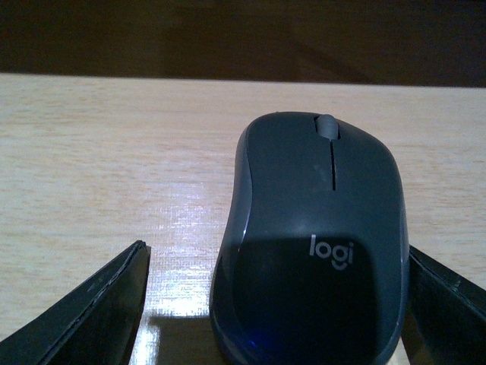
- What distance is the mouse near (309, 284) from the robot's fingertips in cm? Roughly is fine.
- It's 2 centimeters.
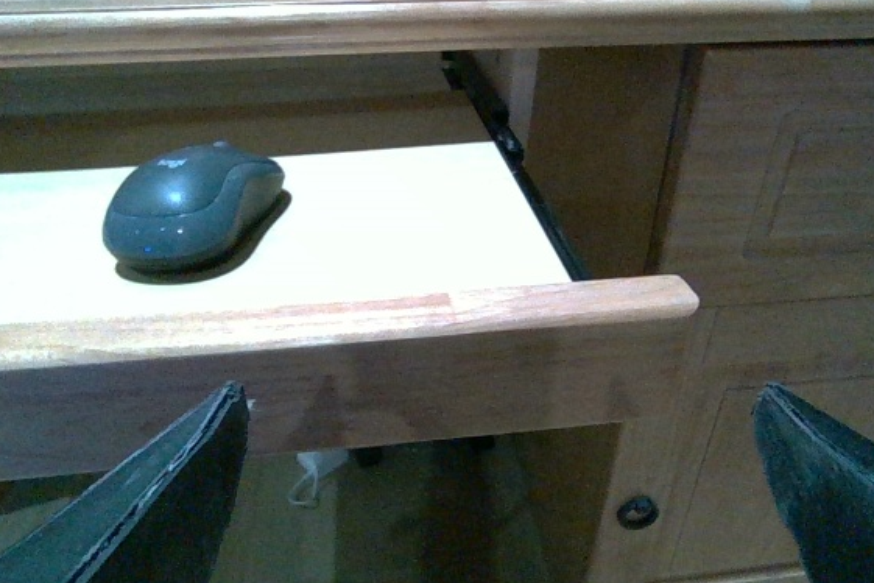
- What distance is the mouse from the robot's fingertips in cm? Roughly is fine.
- It's 18 centimeters.
